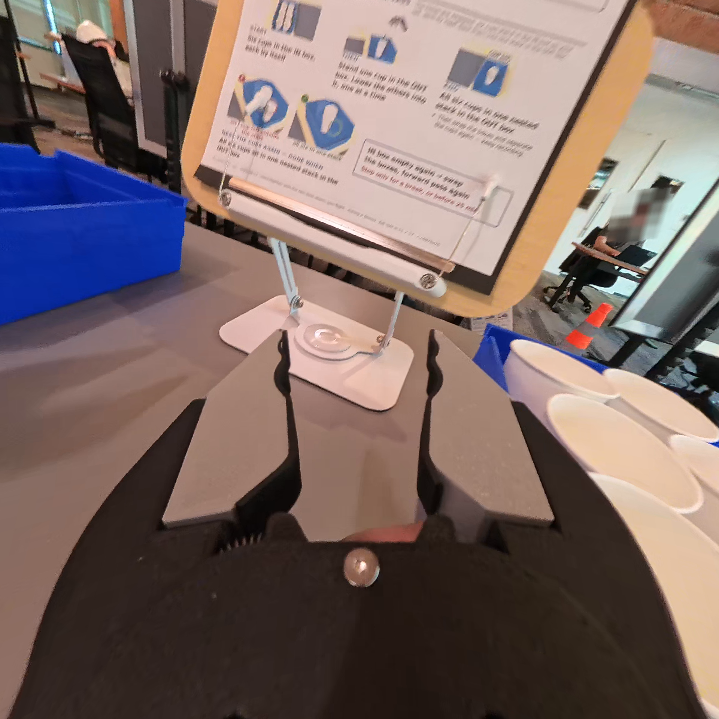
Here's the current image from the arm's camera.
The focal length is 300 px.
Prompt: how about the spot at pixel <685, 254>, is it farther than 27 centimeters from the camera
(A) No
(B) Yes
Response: B

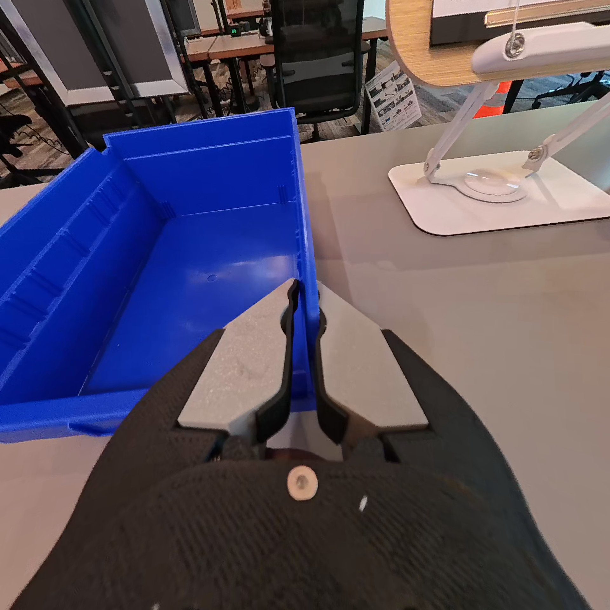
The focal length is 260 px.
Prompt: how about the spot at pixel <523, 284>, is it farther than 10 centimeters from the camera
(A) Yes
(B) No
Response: A

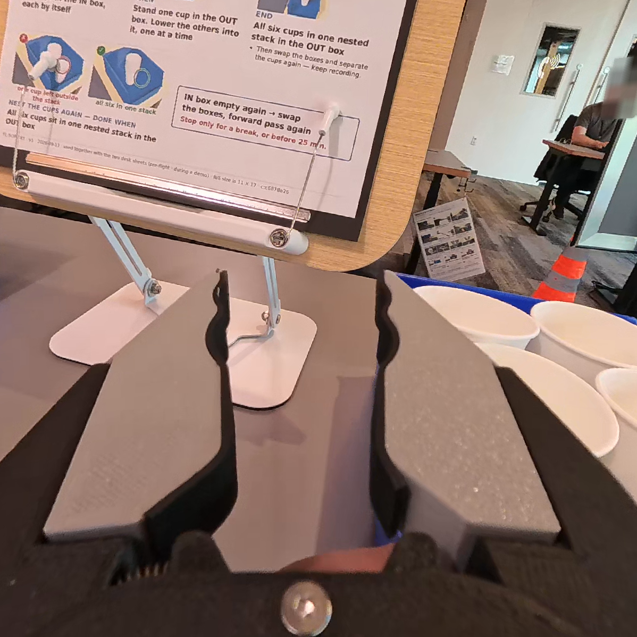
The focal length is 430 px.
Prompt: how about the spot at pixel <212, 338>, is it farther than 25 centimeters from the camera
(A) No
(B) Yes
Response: A

